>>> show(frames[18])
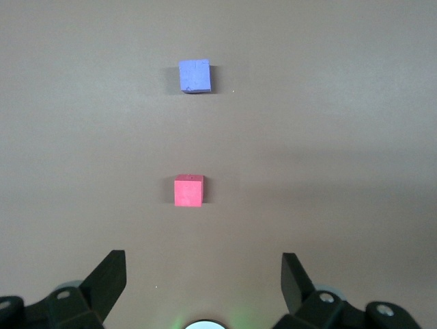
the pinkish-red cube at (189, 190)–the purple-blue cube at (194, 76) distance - 24.0 cm
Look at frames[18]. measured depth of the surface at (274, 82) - 59.7 cm
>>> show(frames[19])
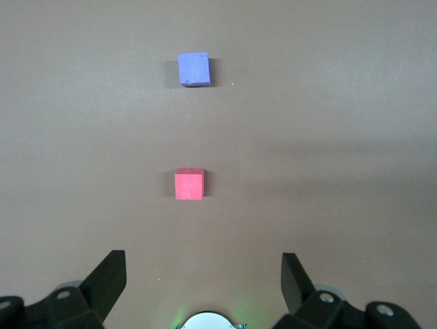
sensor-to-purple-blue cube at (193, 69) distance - 53.8 cm
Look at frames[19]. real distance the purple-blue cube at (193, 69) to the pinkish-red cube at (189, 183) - 24.1 cm
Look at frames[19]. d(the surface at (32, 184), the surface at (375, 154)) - 84.3 cm
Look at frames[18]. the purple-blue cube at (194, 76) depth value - 53.9 cm
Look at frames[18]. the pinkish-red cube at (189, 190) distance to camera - 58.3 cm
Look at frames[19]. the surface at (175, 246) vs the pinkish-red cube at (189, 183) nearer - the pinkish-red cube at (189, 183)
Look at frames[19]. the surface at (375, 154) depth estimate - 63.3 cm
